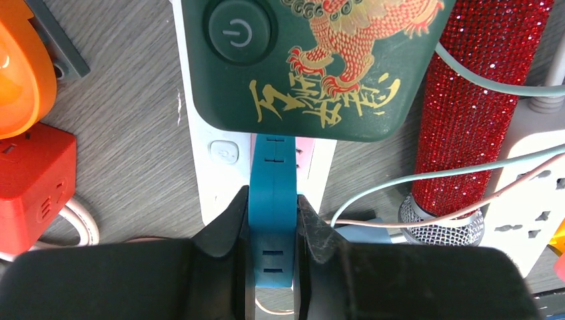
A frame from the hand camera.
**Question:** Picture-wise, is the white power strip at (x=524, y=216) up or down from the red glitter bar at (x=493, y=30)? Format: JSON
**Answer:** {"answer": "down"}

**Question:** which direction should the gripper slide sideways so it gets closer to the white power strip at (x=524, y=216)? Format: JSON
**Answer:** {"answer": "right"}

**Question:** Based on the image, should the gripper go right or left to line up with the red glitter bar at (x=493, y=30)? Format: JSON
**Answer:** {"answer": "right"}

**Question:** Advancing 2 cm: do the gripper fingertips stop short of the white power strip at (x=524, y=216)? Format: JSON
**Answer:** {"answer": false}

**Question:** Measured from the camera, is the white power strip at (x=524, y=216) farther or closer than the red glitter bar at (x=493, y=30)? Format: JSON
**Answer:** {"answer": "farther"}

